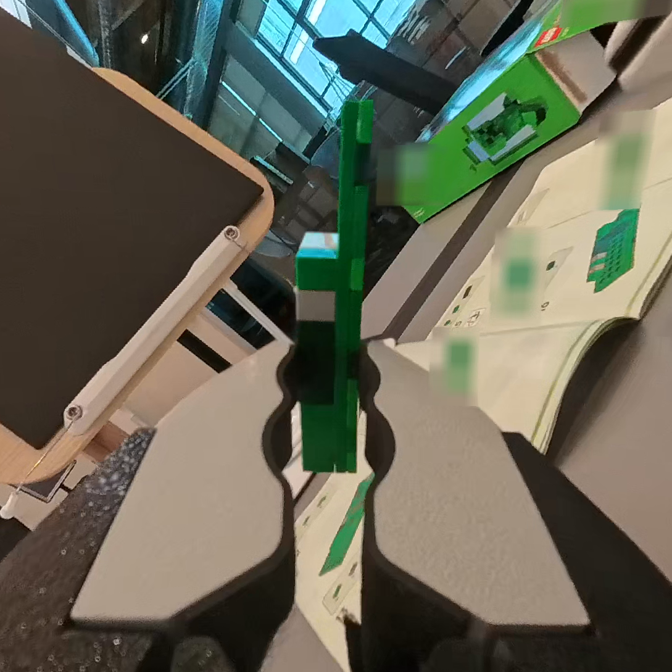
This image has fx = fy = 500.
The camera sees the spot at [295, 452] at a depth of 17 in.
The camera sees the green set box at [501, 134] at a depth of 20 in.
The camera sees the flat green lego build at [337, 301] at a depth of 5 in.
